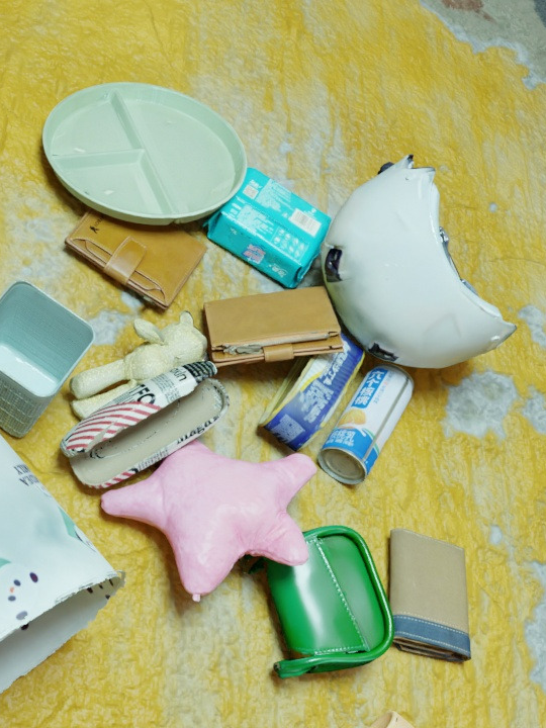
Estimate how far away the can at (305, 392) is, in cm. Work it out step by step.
Edges: (347, 335), (280, 441)
Actual size ≈ 13.0 cm
Size in the image = √((347 - 280)² + (441 - 335)²) = 125 px
Focal length ≈ 930 px
Depth = focal length · actual size / size in the image = 930 · 13.0 / 125 = 96.7 cm
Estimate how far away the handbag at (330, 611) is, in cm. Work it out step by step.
Edges: (306, 531), (338, 670)
Actual size ≈ 13.2 cm
Size in the image = √((338 - 306)² + (670 - 531)²) = 143 px
Depth = focal length · actual size / size in the image = 930 · 13.2 / 143 = 85.8 cm
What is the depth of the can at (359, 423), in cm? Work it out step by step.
Edges: (401, 368), (334, 479)
Actual size ≈ 13.6 cm
Size in the image = √((401 - 334)² + (479 - 368)²) = 130 px
Depth = focal length · actual size / size in the image = 930 · 13.6 / 130 = 97.3 cm
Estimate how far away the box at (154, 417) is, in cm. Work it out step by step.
Edges: (72, 470), (220, 384)
Actual size ≈ 16.1 cm
Size in the image = √((220 - 72)² + (470 - 384)²) = 171 px
Depth = focal length · actual size / size in the image = 930 · 16.1 / 171 = 87.6 cm
